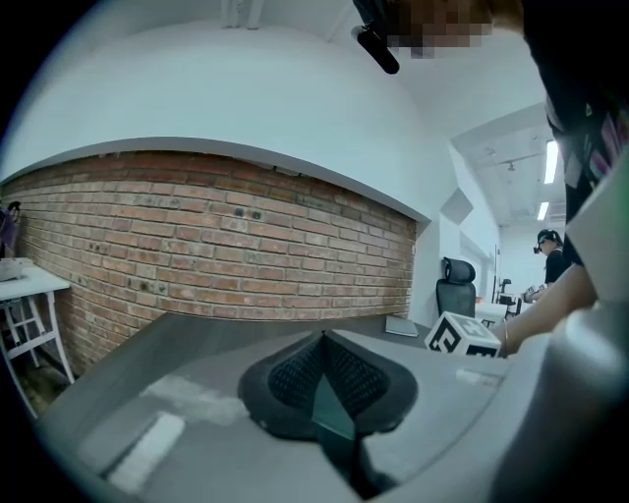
Prompt: Which of the point at x=418, y=239 or the point at x=337, y=283 is the shorter distance from the camera? Reply in plain English.
Response: Closer: the point at x=337, y=283

Prompt: Range to the point at x=406, y=309? Reply in plain English.
Response: About 92 cm from the camera.

Prompt: From this vantage point, how far off is the point at x=423, y=204? Reply in plain English.
Response: 80 cm or so.

Prompt: At what distance from the camera does the point at x=252, y=177 appear? Reply in plain English.
Response: Roughly 56 cm from the viewpoint.

Prompt: How far away does the point at x=355, y=164 sit from the point where this was shot? Reply in plain English.
Response: The point at x=355, y=164 sits about 60 cm away.

